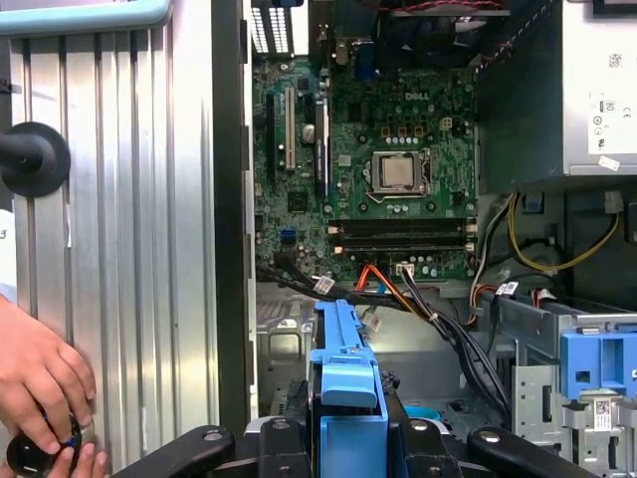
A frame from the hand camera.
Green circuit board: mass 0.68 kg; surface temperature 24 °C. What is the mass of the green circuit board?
The green circuit board has a mass of 0.68 kg.
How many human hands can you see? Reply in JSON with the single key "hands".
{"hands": 1}
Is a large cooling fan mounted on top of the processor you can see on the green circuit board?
No, it's uncovered.
What depth does the camera see the point seen at <347, 382> at? No need to be exact.
~5 in
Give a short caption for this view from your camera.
Gripper over an open Dell desktop computer
